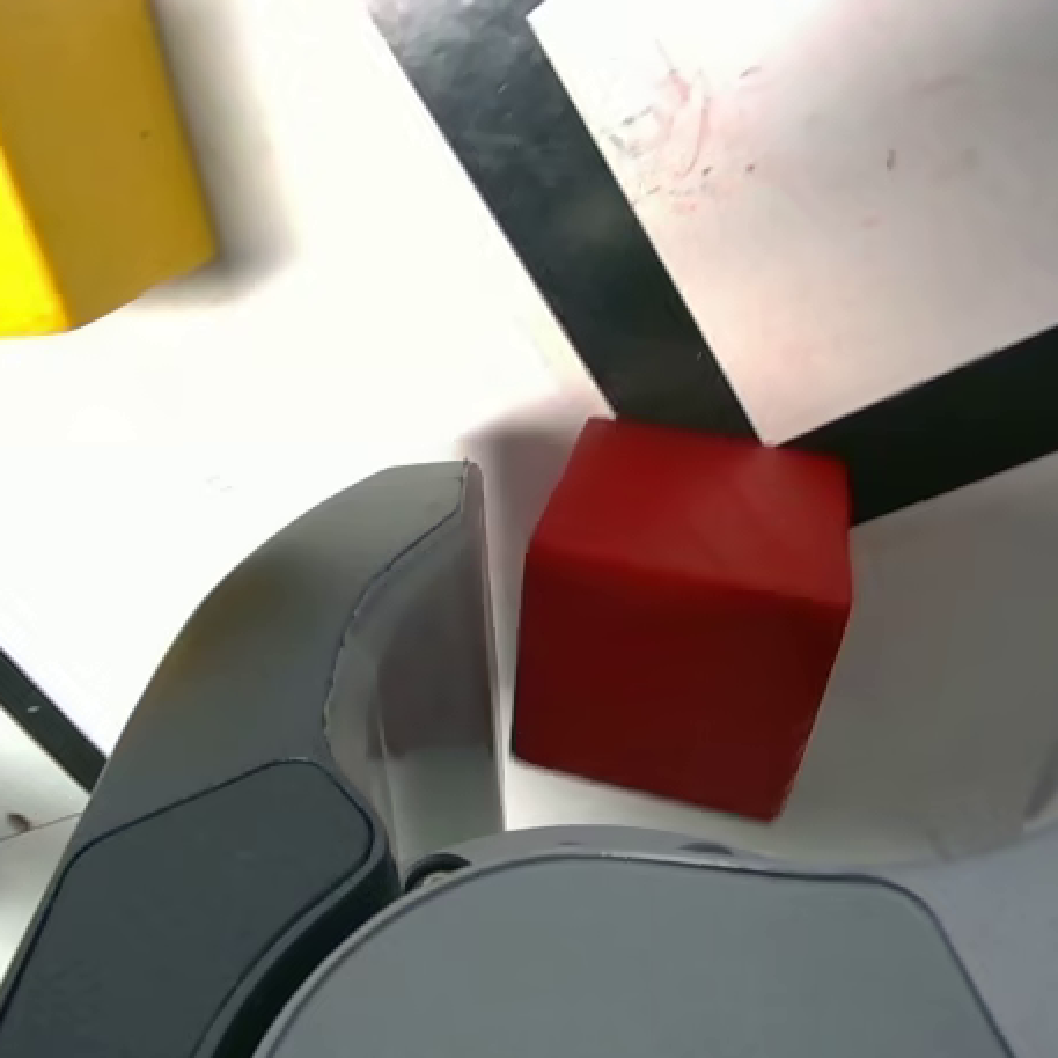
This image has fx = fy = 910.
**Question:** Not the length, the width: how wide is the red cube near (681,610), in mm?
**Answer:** 38 mm.

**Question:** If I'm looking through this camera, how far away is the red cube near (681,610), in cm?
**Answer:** 11 cm.

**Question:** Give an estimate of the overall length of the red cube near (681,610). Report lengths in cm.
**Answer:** 5 cm.

